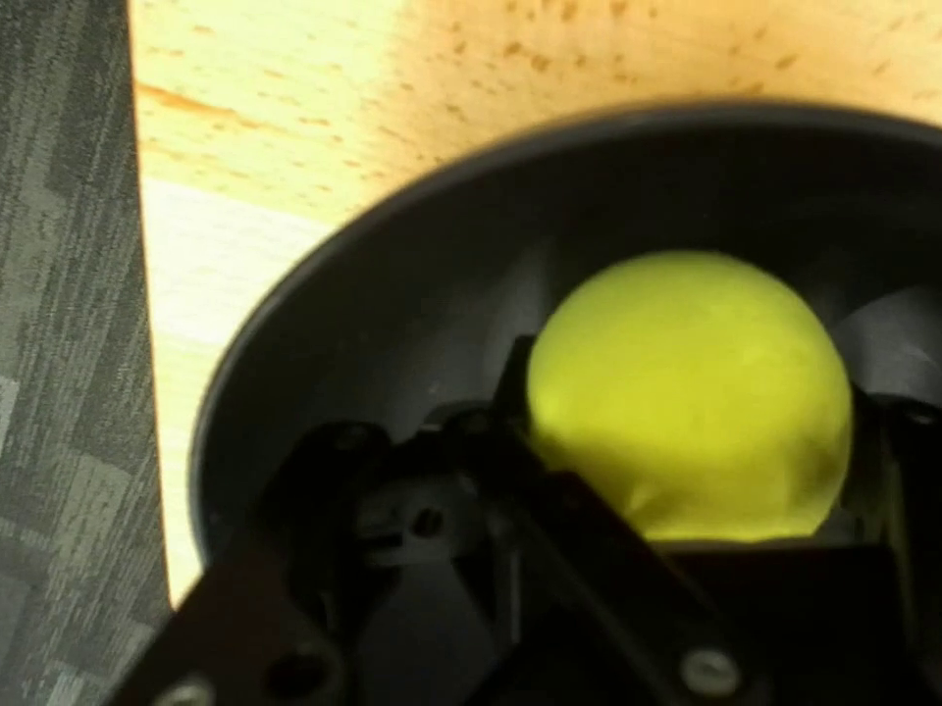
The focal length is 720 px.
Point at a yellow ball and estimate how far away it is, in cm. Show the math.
Pixel: (692, 393)
Opposite edges: (528, 396), (850, 396)
Span in pixels = 850 - 528 = 322 px
Actual span ≈ 5.7 cm
Depth = focal length × actual span / span in pixels = 720 × 5.7 / 322 = 12.7 cm
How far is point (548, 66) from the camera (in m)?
0.13
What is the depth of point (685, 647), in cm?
6.9
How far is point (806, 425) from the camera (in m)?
0.12
